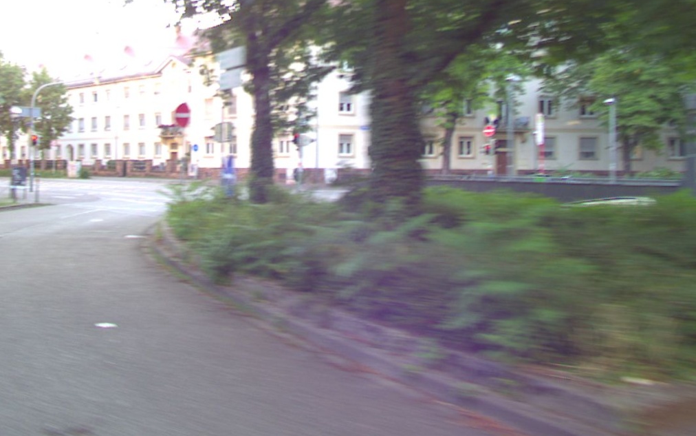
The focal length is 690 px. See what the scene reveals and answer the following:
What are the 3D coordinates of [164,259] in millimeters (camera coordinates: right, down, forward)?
(-2765, 615, 10084)

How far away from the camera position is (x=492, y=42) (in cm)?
869

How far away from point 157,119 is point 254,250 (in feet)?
204

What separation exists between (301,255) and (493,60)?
544 centimetres

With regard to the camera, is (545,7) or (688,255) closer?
(688,255)

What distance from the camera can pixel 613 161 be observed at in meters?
55.2

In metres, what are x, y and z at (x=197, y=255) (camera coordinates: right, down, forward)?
(-2.08, 0.50, 9.32)

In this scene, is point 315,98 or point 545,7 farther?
point 315,98

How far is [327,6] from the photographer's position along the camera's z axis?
1343 cm

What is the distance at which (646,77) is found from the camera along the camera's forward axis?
38.3 m

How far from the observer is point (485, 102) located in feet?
53.4

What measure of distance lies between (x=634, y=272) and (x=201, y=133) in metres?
50.4

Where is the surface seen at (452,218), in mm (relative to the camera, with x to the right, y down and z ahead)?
(1526, -9, 10816)

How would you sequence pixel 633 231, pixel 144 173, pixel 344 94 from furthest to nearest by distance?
pixel 144 173
pixel 344 94
pixel 633 231

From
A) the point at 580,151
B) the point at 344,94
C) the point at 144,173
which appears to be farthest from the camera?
the point at 144,173

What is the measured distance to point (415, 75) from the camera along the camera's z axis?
904cm

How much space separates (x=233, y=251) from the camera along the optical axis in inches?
321

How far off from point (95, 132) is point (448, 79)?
71262 millimetres

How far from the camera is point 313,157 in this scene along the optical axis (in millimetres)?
48602

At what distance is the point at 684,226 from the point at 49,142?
61.8 m

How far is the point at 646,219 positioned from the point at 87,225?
12.5 m

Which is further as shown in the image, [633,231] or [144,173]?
[144,173]

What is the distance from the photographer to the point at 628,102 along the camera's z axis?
1504 inches
